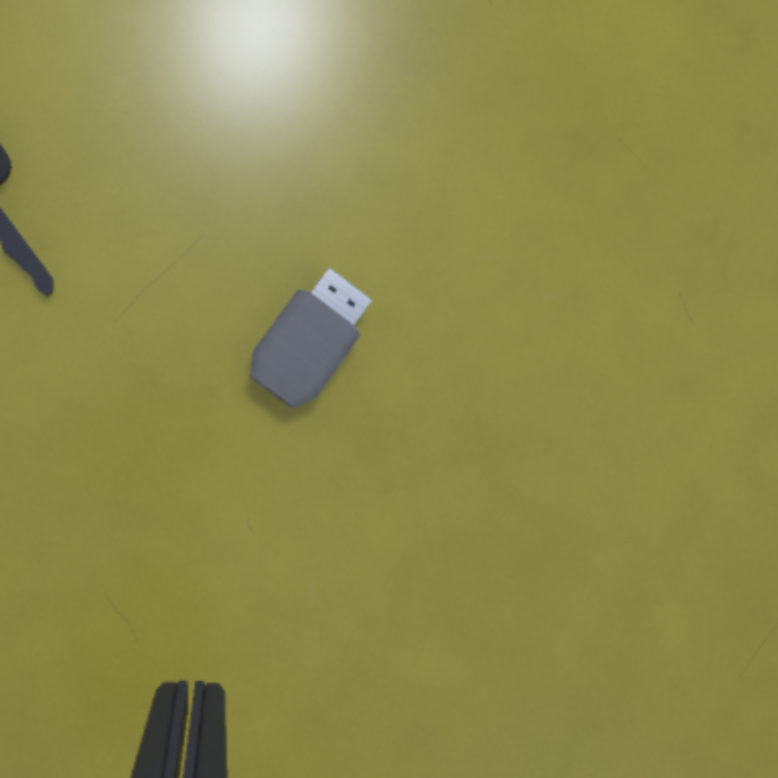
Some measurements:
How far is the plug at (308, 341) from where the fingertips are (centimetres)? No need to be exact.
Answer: The plug at (308, 341) is 10 centimetres away.
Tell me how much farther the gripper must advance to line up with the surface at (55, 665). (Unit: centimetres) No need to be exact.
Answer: 5 centimetres or so.
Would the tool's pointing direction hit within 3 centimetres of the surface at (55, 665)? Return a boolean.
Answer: false
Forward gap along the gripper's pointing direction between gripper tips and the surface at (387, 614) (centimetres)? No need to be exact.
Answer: Roughly 6 centimetres ahead of the tips.
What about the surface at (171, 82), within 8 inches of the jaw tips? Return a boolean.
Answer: true
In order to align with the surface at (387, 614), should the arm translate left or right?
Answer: The answer is right.
